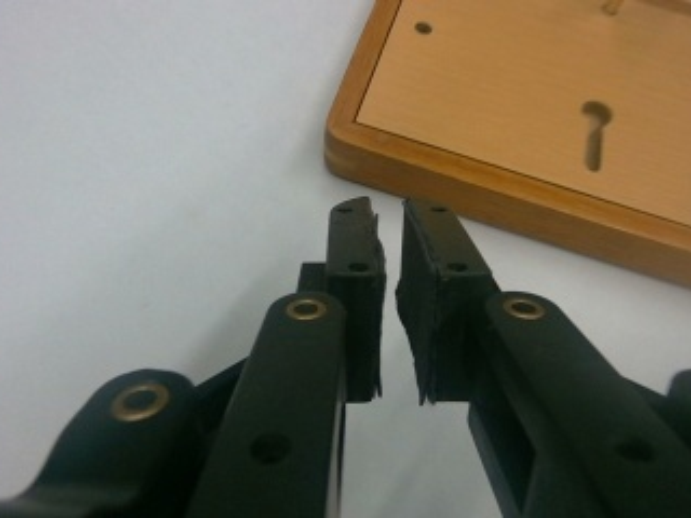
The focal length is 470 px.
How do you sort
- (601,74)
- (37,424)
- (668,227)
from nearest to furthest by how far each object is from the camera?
(37,424), (668,227), (601,74)

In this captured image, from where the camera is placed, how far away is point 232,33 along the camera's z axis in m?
0.190

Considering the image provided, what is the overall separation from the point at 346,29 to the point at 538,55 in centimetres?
7.9

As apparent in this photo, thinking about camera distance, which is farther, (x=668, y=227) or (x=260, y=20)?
(x=260, y=20)

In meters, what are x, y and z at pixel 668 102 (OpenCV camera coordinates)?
(0.121, -0.059, 0.171)

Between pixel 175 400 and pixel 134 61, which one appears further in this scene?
pixel 134 61

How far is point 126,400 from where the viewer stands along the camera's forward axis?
6.1cm

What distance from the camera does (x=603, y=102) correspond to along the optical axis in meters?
0.169

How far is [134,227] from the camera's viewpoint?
14.9cm

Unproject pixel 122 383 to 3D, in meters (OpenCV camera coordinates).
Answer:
(-0.030, 0.017, 0.064)

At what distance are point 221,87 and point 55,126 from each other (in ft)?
0.193

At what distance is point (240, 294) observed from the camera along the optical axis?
14.3 centimetres

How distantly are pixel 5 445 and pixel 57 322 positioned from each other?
0.108 feet

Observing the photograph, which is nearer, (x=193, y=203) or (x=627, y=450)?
(x=627, y=450)

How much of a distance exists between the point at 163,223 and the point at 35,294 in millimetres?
41

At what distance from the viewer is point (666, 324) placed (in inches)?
5.94

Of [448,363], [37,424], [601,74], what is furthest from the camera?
[601,74]

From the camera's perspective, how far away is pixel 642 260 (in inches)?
6.02

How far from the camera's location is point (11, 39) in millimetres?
177

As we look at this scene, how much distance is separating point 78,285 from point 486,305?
0.393 feet

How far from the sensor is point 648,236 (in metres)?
0.145

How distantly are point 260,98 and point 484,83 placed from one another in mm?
83

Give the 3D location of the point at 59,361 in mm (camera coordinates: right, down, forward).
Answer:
(-79, 28, 130)
